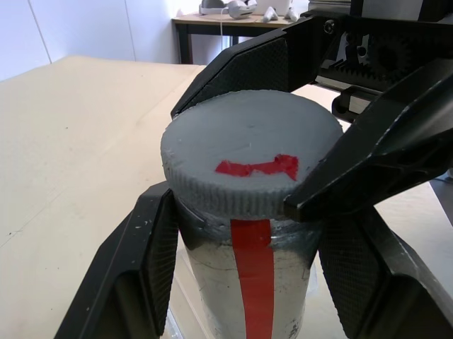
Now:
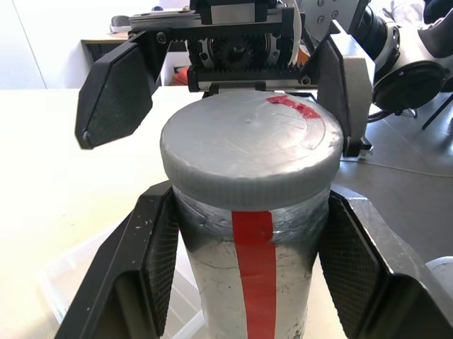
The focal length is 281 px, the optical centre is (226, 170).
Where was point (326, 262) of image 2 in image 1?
on the gripper
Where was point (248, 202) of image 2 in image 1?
moved
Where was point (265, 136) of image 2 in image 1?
moved
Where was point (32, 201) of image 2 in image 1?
[121, 163]
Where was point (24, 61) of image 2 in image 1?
[121, 35]
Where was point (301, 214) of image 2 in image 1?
on the gripper
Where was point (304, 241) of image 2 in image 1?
on the gripper
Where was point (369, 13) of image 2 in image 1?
out of view
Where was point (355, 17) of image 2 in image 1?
out of view
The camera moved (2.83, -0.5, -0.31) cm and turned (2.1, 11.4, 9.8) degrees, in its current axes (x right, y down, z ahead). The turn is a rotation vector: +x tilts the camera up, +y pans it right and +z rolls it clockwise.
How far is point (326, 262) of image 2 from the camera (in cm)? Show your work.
Match in image 1: it moves with the camera, so can't triangulate
Depth ≈ 8.4 cm
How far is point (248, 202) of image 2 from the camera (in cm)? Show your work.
Match in image 1: it moved, so can't triangulate
Depth ≈ 6.0 cm
